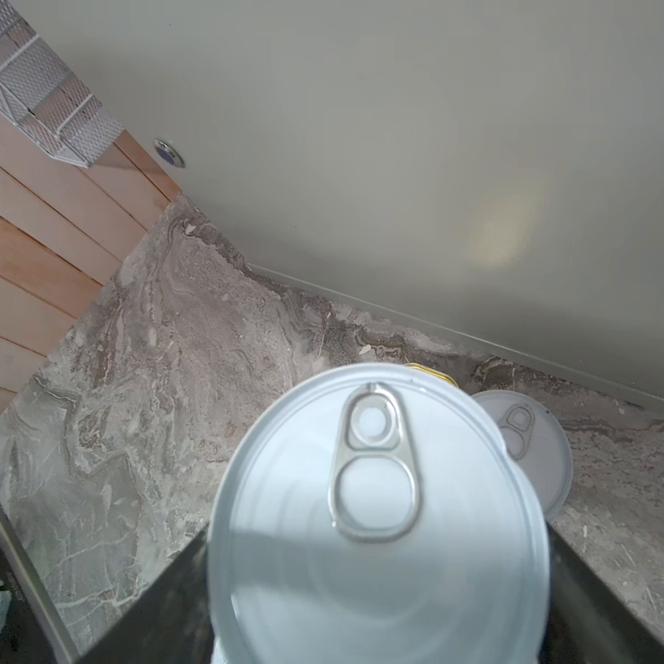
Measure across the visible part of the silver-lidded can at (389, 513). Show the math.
Real span ≈ 7.1 cm
Edge pixels: (213, 513), (541, 513)
Apparent span = 541 - 213 = 328 px
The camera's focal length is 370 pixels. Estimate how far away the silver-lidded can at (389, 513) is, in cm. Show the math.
Depth = focal length * real span / apparent span = 370 * 7.1 / 328 = 8.0 cm
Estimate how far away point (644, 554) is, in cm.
22.1
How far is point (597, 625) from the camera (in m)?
0.062
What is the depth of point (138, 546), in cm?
34.6
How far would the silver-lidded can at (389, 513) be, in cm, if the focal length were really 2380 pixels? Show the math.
Depth = focal length * real span / apparent span = 2380 * 7.1 / 328 = 51.5 cm
